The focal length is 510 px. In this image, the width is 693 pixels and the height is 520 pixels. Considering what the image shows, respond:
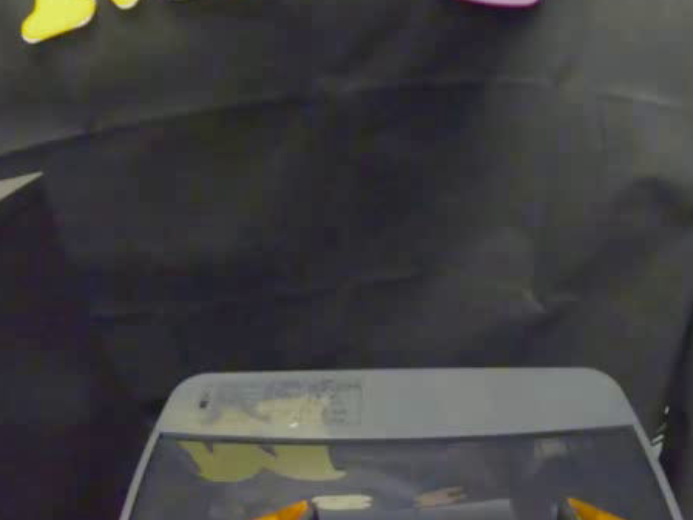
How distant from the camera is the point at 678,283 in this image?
1.754 feet

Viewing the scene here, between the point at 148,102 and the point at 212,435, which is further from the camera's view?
the point at 148,102

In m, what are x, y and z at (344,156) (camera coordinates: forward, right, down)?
(0.517, -0.005, -0.123)

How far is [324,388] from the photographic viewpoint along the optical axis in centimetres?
40.4

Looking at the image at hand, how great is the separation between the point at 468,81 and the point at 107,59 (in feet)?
1.223

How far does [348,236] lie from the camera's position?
561mm

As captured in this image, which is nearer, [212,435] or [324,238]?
[212,435]

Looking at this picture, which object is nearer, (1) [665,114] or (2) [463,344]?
(1) [665,114]

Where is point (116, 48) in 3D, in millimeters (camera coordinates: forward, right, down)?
(439, -246, -254)

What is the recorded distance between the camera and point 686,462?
24.16 inches

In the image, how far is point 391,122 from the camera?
50.0 centimetres

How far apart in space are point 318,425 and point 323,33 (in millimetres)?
403

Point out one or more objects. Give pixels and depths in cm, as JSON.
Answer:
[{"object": "grey top-loading washing machine", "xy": [402, 406], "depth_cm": 37.0}]

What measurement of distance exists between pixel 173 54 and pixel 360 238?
30.8 centimetres

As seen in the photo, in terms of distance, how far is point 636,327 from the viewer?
0.566 m

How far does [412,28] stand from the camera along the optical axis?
448mm

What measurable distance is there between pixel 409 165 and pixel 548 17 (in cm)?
23.5

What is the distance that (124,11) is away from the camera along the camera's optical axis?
16.43 inches
